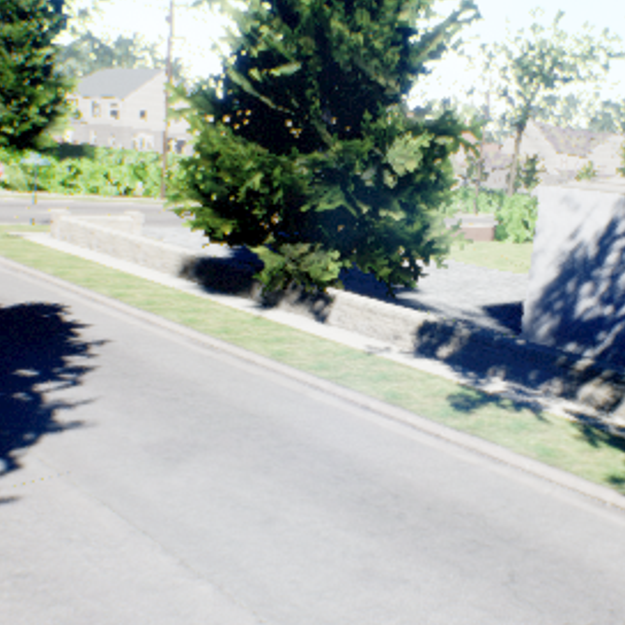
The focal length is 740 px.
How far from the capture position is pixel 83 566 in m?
6.49

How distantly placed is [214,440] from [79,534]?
2.54m

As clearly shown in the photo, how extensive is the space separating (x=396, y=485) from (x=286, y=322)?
7.58 metres

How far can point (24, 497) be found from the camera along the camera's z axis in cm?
764

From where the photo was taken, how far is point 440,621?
587cm

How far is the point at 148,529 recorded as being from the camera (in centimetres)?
712

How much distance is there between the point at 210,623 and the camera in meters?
5.77

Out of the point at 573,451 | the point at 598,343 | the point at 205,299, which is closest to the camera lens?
the point at 573,451

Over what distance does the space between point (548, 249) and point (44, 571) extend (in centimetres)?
1223

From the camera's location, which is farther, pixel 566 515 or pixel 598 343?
pixel 598 343

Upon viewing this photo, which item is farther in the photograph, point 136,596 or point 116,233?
point 116,233

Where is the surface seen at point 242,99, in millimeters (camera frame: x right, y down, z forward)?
(-1396, -4594, 16206)

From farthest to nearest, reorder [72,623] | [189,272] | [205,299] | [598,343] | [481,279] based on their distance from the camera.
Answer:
[481,279], [189,272], [205,299], [598,343], [72,623]

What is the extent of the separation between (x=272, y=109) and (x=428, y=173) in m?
3.73

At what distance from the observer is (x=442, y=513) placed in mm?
7719

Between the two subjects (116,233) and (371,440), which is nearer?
(371,440)

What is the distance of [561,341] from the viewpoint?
15.5 metres

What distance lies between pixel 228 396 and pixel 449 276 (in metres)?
15.4

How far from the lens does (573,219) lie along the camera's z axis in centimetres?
1504

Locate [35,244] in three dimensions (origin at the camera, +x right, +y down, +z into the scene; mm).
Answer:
(-7860, -1994, 22885)

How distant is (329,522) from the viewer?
291 inches

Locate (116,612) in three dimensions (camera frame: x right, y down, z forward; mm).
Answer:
(-1434, 2270, 5882)

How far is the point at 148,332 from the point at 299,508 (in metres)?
7.48
